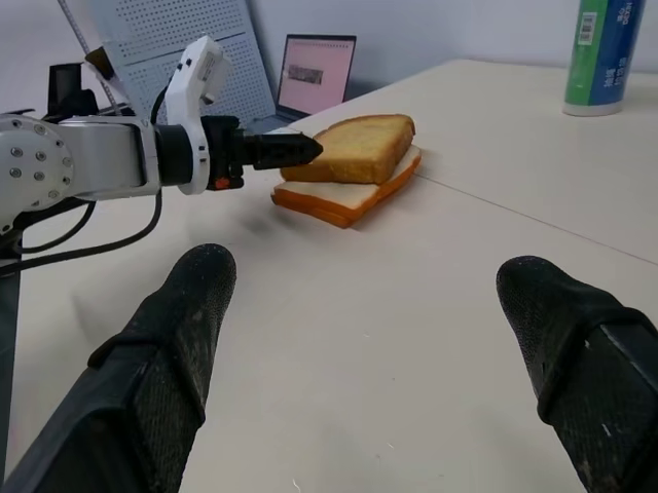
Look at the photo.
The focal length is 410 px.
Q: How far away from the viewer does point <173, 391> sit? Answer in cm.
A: ~6.7 cm
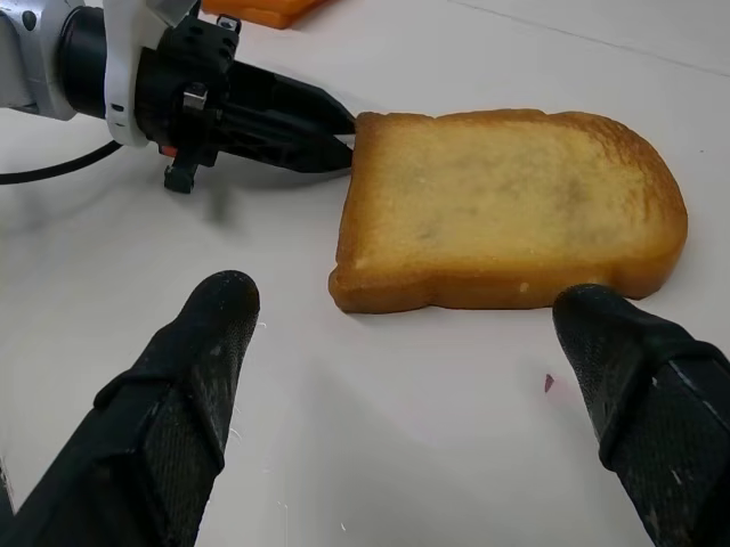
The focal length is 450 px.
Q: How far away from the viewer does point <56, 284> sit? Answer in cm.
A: ~21.6 cm
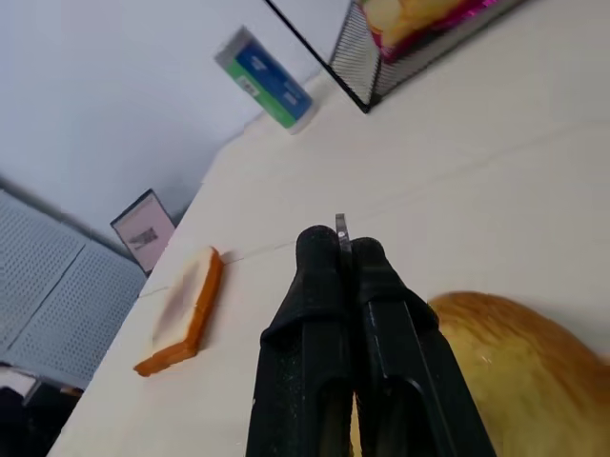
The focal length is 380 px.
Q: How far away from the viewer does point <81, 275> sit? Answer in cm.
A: ~132.9 cm
